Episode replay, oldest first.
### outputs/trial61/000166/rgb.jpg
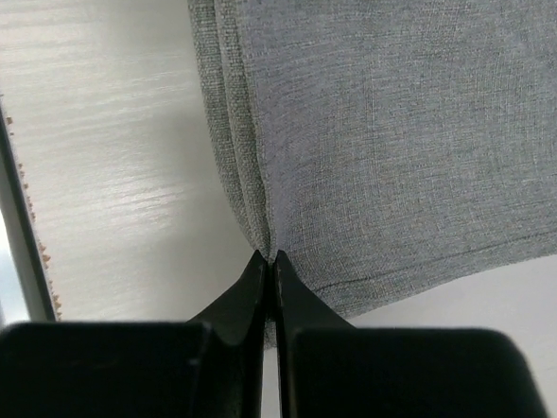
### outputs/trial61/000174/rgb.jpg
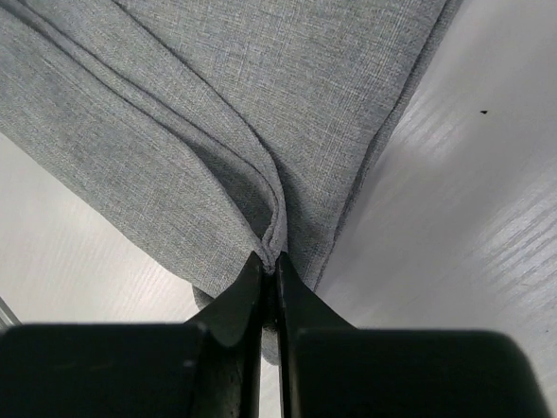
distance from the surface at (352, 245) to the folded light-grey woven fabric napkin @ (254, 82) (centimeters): 7.8
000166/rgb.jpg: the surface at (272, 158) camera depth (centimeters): 14.7
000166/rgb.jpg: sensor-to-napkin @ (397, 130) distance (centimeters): 16.2
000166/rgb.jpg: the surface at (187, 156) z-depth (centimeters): 14.6
